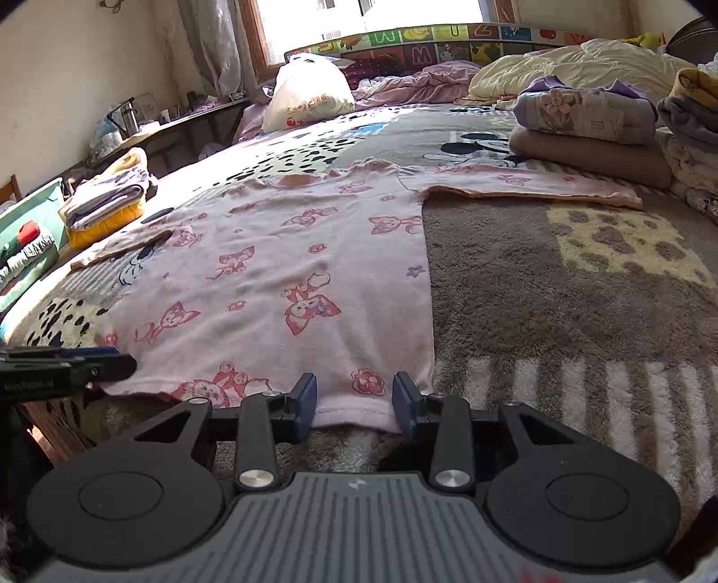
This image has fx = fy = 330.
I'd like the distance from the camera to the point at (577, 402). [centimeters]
11.9 centimeters
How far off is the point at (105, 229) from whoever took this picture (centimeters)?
50.0 centimeters
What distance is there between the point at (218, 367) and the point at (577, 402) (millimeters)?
186 millimeters
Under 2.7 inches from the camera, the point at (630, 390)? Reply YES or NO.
NO
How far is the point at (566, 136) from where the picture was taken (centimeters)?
33.3 centimeters
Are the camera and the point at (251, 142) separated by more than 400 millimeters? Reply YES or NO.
YES
